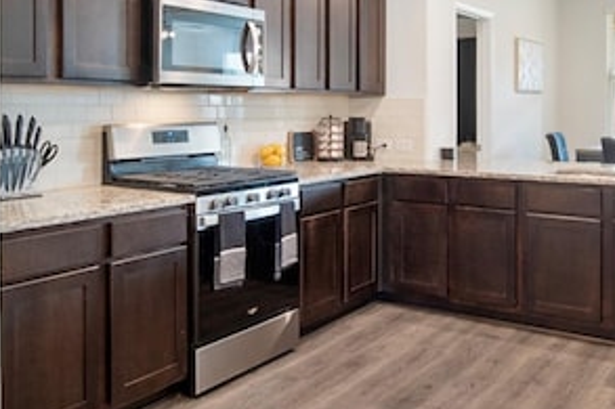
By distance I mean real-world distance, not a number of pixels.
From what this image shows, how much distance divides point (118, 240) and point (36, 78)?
2.38 feet

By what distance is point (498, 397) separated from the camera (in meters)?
3.07

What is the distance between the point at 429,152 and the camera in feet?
16.4

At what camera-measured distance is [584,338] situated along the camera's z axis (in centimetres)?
384

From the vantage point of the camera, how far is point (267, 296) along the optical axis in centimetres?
342

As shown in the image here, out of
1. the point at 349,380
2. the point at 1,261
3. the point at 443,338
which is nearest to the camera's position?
the point at 1,261

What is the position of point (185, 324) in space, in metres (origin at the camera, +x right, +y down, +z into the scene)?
(-0.52, 0.50, 3.01)

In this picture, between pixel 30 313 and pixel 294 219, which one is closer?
pixel 30 313

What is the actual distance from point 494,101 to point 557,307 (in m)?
2.72

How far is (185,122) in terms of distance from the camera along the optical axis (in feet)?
12.6

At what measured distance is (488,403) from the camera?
9.85ft

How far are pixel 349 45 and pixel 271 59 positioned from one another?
2.80 feet

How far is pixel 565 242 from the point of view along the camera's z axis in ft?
12.6

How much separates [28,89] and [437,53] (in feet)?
9.85

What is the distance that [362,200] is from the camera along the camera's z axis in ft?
14.0

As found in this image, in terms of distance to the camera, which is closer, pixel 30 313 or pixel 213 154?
pixel 30 313

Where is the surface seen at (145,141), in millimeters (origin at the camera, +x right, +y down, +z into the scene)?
(-819, -327, 3522)

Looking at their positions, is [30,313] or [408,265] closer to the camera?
[30,313]

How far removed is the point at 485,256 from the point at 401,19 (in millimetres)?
1907

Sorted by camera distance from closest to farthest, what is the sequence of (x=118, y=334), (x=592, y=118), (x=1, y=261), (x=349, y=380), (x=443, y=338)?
(x=1, y=261), (x=118, y=334), (x=349, y=380), (x=443, y=338), (x=592, y=118)

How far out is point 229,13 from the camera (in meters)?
3.54

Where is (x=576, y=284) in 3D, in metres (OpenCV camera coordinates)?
(1.47, 0.43, 3.82)

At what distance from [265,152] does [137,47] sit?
1464 millimetres
